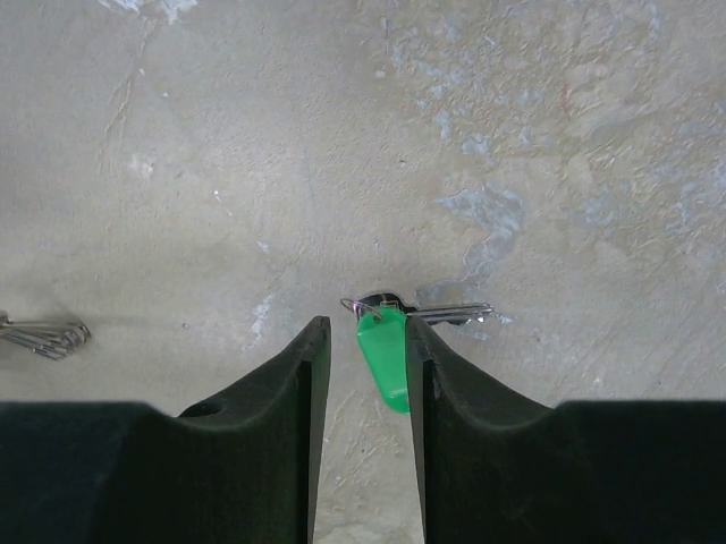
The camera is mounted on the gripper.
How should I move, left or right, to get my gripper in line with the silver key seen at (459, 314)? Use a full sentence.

In this image, the silver key seen at (459, 314) sits on the gripper's right.

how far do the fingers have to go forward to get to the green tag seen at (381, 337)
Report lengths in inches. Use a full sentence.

Along where the gripper points, the separation between its tips and the green tag seen at (381, 337) is 0.4 inches.

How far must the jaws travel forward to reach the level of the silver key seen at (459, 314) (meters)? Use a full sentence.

The gripper's remaining advance to be level with the silver key seen at (459, 314) is 0.017 meters.

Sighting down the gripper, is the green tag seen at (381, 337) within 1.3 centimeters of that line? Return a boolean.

false

